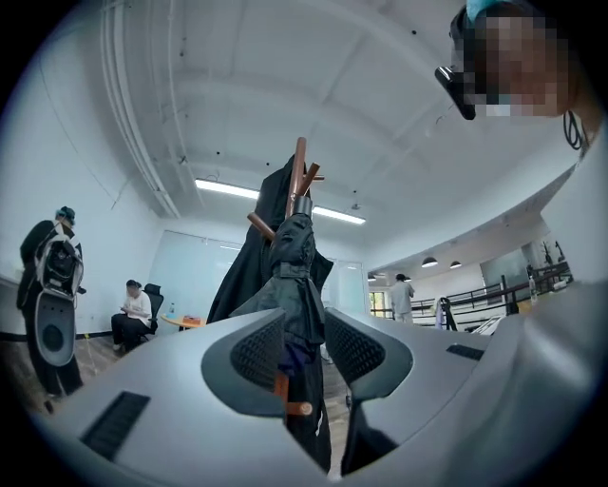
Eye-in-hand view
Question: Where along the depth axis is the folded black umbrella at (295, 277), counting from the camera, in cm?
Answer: 18.5 cm or so.

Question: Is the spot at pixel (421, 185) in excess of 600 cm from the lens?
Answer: No

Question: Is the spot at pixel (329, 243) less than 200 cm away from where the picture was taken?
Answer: No

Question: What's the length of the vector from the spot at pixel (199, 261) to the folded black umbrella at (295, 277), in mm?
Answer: They're about 3462 mm apart.

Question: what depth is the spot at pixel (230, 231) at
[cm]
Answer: The spot at pixel (230, 231) sits about 318.3 cm away.

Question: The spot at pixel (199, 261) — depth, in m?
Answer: 2.720 m from the camera.

